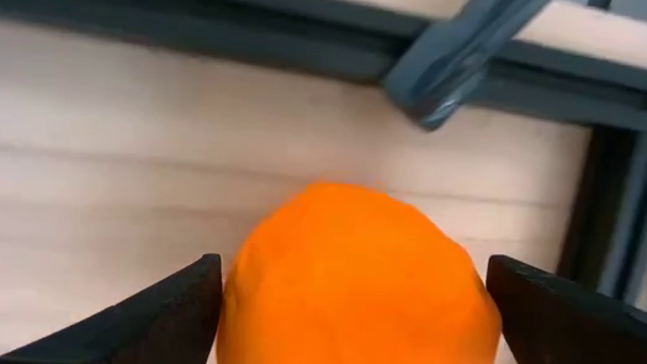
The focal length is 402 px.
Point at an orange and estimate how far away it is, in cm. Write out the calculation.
Position in the image: (356, 304)
Edges: (225, 301), (493, 301)
Apparent span = 493 - 225 = 268 px
Actual span ~ 6.4 cm
Depth = focal length * actual span / apparent span = 402 * 6.4 / 268 = 9.6 cm
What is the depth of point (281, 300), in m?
0.087
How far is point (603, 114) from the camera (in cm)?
13.2
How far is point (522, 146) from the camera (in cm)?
15.1
